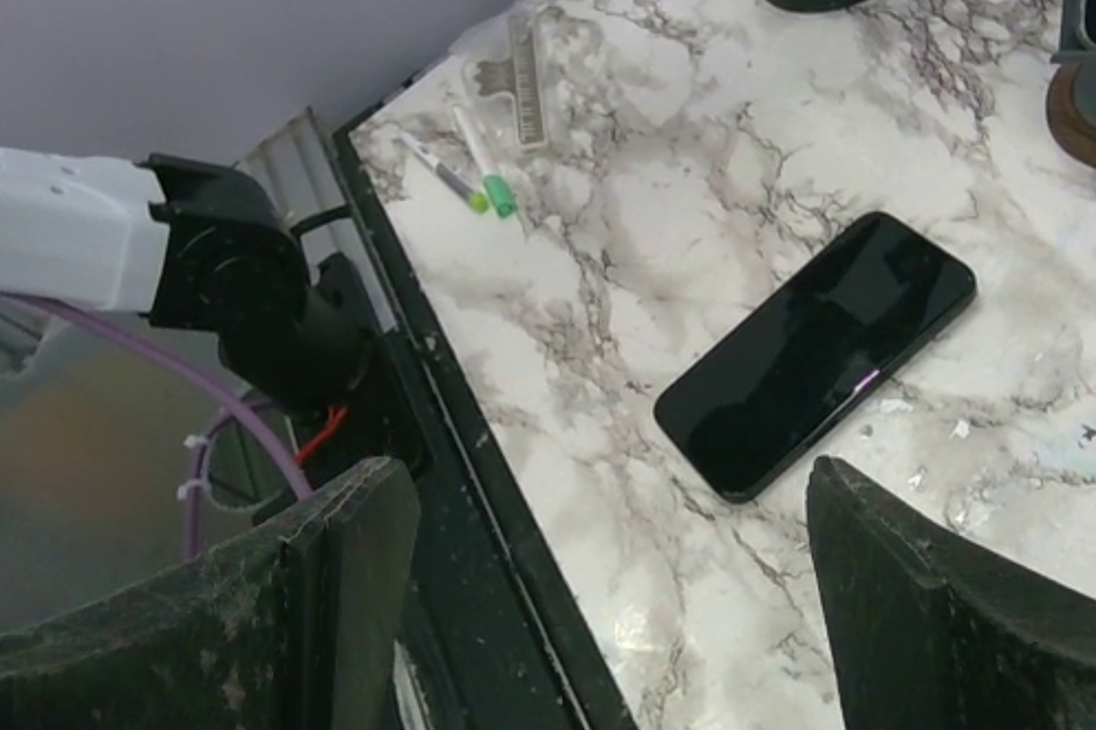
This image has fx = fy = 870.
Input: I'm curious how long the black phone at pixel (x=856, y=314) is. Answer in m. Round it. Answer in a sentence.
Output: The actual length of the black phone at pixel (x=856, y=314) is close to 0.15 m.
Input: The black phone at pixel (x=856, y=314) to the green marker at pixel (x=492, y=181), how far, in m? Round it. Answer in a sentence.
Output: Measured point to point, the black phone at pixel (x=856, y=314) and the green marker at pixel (x=492, y=181) are 0.26 m apart.
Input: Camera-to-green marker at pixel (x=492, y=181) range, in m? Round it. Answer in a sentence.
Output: In this image, the depth of the green marker at pixel (x=492, y=181) is roughly 0.54 m.
